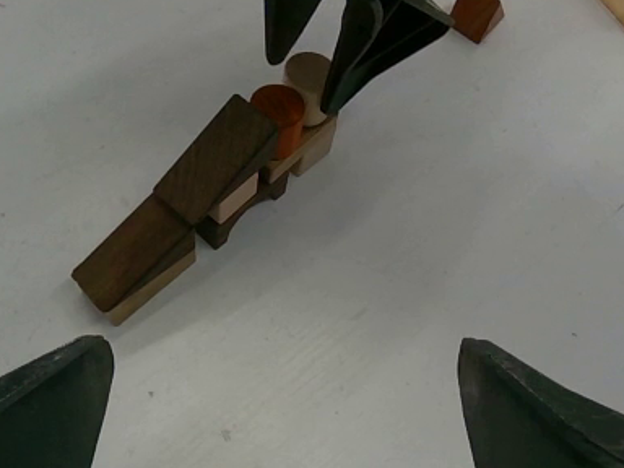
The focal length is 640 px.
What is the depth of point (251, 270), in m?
0.38
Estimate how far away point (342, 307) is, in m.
0.37
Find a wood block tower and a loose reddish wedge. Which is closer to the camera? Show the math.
Wood block tower: at (223, 194), depth ≈ 31.4 cm
Loose reddish wedge: at (480, 8), depth ≈ 45.3 cm
Depths: 31.4 < 45.3
Closer: wood block tower
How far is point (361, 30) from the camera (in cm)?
28.4
